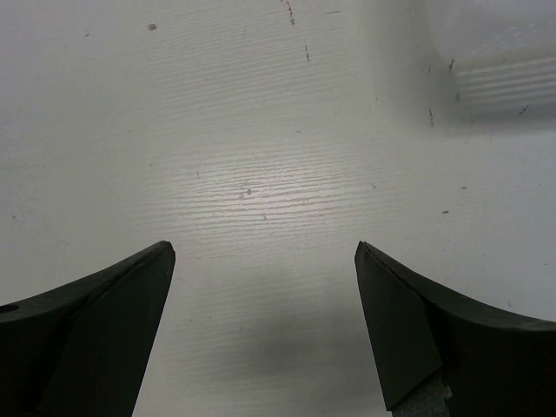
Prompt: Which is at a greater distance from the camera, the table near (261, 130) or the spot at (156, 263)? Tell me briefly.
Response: The table near (261, 130), by depth.

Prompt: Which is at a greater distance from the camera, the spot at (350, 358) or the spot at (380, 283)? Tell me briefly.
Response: The spot at (350, 358), by depth.

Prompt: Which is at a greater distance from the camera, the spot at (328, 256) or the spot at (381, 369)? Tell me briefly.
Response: The spot at (328, 256), by depth.

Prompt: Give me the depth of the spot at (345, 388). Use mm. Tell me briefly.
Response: Its depth is about 230 mm.

